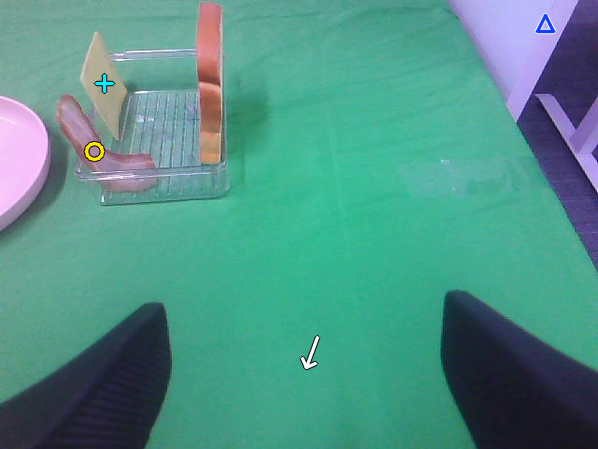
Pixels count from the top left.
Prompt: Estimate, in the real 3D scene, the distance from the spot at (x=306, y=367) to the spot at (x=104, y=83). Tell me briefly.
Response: Going straight from the spot at (x=306, y=367) to the spot at (x=104, y=83) covers 35.3 cm.

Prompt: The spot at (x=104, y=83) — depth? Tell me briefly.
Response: The estimated depth of the spot at (x=104, y=83) from the camera is 49.1 cm.

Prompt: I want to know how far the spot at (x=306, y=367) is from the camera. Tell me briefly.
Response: The camera is separated from the spot at (x=306, y=367) by 35.3 cm.

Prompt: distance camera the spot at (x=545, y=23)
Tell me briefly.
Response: The spot at (x=545, y=23) sits 55.1 cm from the camera.

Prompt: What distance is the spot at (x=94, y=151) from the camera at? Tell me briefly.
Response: Looking through the camera, the spot at (x=94, y=151) is about 43.6 cm away.

